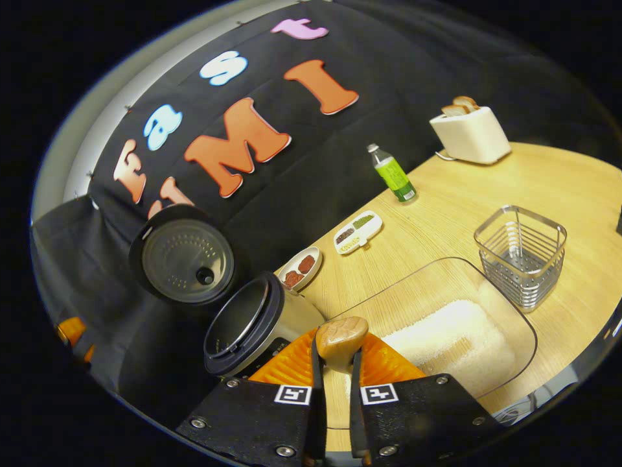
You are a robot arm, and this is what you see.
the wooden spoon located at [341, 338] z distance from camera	99 mm.
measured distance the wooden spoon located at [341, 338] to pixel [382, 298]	268 mm.
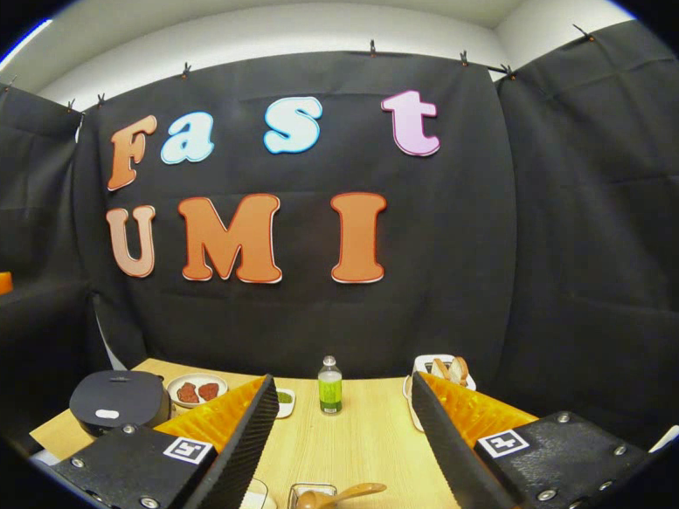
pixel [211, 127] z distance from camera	829 mm.
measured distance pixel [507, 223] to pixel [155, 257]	1268 mm.
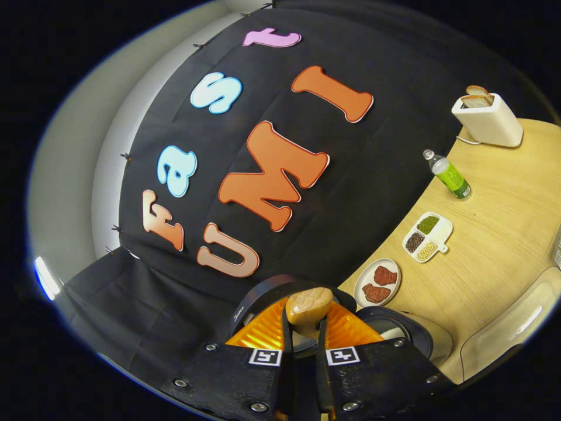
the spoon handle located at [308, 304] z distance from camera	100 mm.
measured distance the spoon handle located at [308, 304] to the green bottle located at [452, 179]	510 mm.
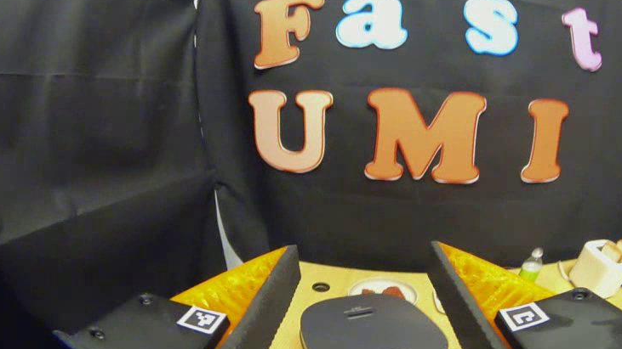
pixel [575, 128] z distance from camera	567 mm.
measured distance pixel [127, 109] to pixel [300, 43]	638 mm.
